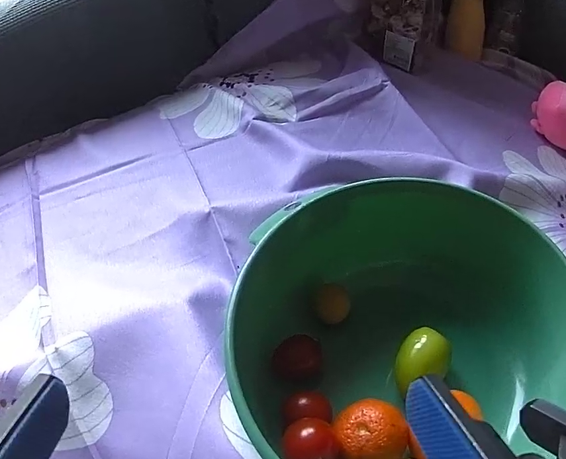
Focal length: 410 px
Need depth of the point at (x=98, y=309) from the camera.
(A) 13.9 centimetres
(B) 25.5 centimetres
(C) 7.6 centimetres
(B)
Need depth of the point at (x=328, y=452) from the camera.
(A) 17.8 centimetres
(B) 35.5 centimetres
(A)
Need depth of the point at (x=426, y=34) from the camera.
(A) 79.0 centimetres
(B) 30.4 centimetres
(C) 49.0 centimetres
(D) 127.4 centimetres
(C)
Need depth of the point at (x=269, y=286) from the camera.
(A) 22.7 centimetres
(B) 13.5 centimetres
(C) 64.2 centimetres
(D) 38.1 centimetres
(A)
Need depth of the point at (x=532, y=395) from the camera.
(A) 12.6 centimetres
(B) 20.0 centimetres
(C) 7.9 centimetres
(B)
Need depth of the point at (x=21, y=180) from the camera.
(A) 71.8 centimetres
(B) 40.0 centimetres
(B)
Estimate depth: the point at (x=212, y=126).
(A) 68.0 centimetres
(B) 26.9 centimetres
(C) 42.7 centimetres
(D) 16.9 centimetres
(C)
